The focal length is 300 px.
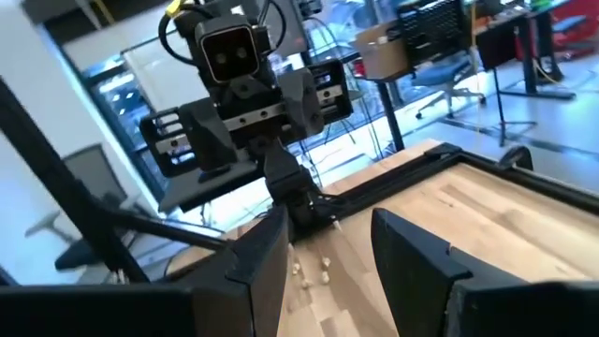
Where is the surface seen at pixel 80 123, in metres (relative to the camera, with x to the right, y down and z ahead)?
(-2.125, -0.426, 2.837)

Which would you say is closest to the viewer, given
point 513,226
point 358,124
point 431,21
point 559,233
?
point 559,233

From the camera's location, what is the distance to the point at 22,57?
260.9cm

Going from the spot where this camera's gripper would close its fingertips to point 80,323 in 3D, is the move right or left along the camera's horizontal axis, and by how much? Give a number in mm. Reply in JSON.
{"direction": "left", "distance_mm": 37}

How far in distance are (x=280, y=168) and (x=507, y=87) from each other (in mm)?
3605

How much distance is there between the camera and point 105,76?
3.007 meters

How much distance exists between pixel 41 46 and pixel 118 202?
1.747m

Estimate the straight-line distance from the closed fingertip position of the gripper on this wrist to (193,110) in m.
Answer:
0.176

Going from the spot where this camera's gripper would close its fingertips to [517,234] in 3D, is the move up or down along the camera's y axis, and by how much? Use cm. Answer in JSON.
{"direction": "down", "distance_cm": 7.8}

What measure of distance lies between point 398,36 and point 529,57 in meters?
1.570

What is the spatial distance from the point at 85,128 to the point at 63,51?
730 mm

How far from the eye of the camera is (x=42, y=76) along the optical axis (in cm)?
267.8

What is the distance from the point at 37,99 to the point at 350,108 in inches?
136.19

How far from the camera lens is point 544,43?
2.902 meters

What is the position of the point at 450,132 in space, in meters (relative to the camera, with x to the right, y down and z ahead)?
(1.372, -0.336, 2.845)

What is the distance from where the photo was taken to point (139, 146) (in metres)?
3.301

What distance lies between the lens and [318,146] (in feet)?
12.034

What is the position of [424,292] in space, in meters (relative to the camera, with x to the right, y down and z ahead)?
(0.027, 0.028, 0.068)

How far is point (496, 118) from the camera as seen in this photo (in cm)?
273.4

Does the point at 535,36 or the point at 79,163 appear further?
the point at 535,36

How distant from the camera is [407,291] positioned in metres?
0.076

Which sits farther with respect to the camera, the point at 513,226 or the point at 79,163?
the point at 79,163

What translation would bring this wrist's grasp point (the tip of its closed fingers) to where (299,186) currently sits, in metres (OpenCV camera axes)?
(-0.023, 0.018, 0.491)

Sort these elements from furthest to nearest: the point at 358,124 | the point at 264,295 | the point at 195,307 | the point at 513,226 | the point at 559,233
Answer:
the point at 358,124 > the point at 513,226 > the point at 559,233 > the point at 264,295 > the point at 195,307

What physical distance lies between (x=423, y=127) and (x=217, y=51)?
3.212m

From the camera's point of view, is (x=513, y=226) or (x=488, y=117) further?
(x=488, y=117)

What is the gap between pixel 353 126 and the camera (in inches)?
141.50
